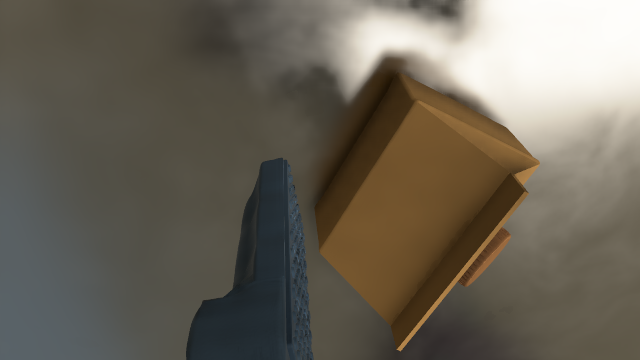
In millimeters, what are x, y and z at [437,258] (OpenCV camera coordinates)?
(49, 33, 229)

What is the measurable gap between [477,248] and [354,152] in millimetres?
88

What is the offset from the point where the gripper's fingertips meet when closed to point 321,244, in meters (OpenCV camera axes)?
(0.009, 0.025, 0.062)

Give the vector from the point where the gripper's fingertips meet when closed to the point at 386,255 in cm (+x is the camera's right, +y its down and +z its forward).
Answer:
(3.8, 2.7, 4.0)

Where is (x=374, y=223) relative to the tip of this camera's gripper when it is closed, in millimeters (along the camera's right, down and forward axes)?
(33, 13, 43)

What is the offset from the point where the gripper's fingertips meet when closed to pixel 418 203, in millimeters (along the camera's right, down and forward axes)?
(50, 3, 29)

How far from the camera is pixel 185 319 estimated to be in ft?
1.096

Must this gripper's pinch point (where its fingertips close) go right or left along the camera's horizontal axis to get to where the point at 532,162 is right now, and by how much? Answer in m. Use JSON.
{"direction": "right", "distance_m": 0.105}

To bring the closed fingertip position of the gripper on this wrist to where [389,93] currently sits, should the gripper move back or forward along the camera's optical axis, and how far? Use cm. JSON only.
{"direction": "forward", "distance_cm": 5.9}

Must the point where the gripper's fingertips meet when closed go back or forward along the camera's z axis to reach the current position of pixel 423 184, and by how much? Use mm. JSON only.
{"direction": "forward", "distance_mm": 27}

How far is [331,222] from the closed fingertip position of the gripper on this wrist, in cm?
6.6

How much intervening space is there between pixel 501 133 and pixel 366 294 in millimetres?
99

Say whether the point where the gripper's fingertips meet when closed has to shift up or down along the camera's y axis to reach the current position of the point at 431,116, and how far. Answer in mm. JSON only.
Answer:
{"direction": "up", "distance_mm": 33}

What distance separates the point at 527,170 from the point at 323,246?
99 millimetres

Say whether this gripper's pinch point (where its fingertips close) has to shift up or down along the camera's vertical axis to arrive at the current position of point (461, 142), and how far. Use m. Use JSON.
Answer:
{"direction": "up", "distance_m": 0.022}

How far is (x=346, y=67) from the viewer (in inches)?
10.31

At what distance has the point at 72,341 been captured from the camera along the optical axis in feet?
1.102

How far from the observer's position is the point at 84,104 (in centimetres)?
26.1

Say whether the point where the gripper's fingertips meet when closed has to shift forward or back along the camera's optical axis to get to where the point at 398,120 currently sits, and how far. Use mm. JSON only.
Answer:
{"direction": "forward", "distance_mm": 37}

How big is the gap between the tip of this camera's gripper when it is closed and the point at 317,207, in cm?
9.1
